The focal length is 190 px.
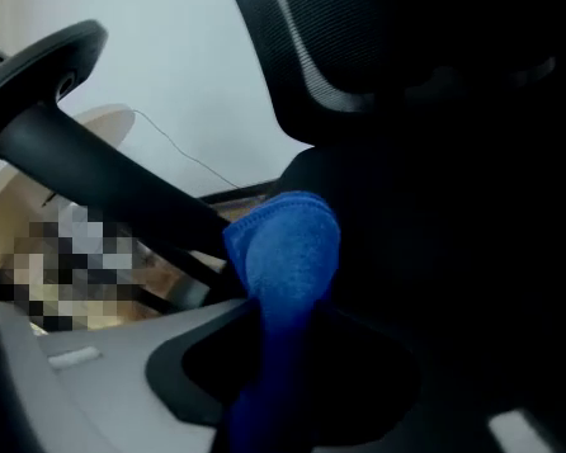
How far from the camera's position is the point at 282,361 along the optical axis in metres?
0.09

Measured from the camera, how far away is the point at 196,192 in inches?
43.21

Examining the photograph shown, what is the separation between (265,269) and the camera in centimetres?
10.2

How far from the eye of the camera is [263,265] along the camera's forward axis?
10.3cm

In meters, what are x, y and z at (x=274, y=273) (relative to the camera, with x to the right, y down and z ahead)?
(-0.004, 0.025, 0.100)

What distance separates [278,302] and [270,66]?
245mm

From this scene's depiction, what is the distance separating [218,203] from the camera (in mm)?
1064

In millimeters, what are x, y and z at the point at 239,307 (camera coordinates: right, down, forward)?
(-21, 39, 88)

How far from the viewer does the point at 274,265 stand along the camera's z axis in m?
0.10

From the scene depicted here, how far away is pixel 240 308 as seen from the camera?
0.09 m

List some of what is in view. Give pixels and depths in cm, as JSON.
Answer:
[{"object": "cloth", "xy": [287, 258], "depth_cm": 10.1}]

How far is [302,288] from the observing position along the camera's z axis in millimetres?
97
